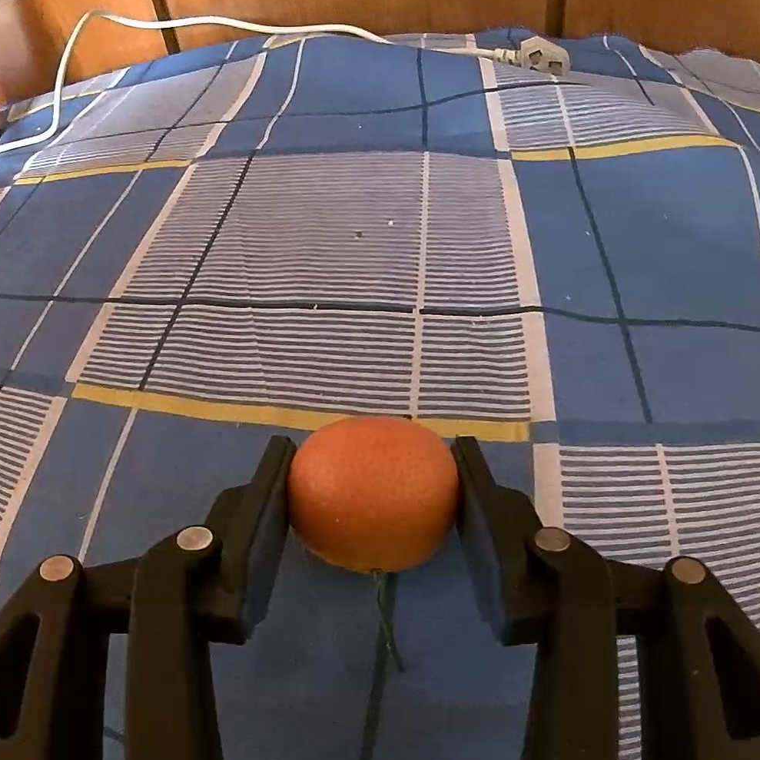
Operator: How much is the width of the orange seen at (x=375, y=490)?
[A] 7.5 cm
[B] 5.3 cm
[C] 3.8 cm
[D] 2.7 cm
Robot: C
